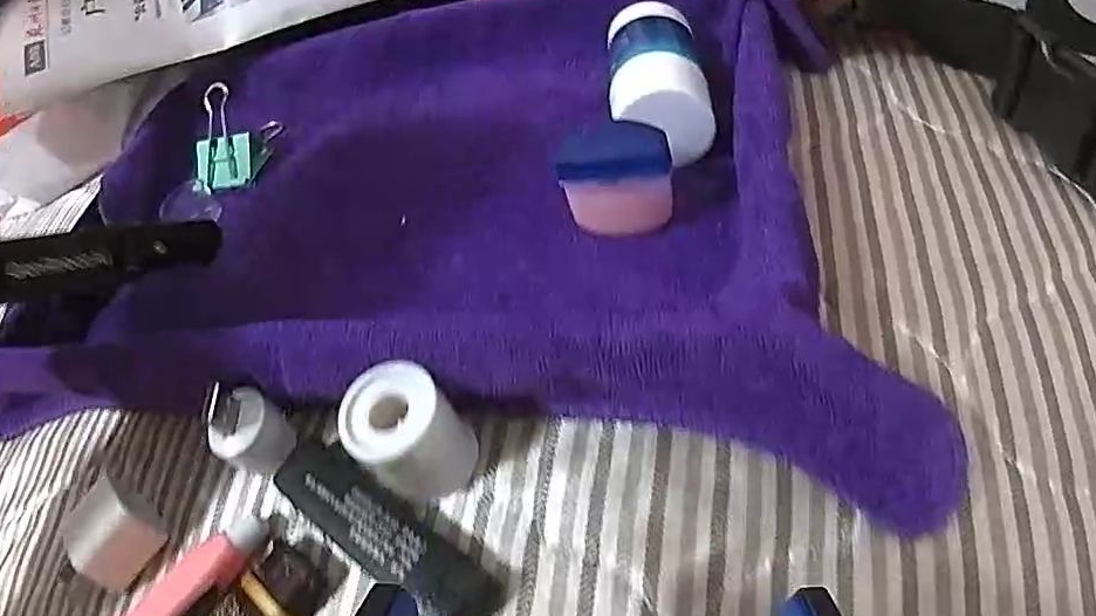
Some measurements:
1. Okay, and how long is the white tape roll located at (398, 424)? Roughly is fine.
Along its longest axis, the white tape roll located at (398, 424) measures 40 mm.
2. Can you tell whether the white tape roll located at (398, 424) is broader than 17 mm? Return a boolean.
True
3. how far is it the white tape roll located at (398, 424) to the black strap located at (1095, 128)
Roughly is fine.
Between the white tape roll located at (398, 424) and the black strap located at (1095, 128), the distance is 255 mm.
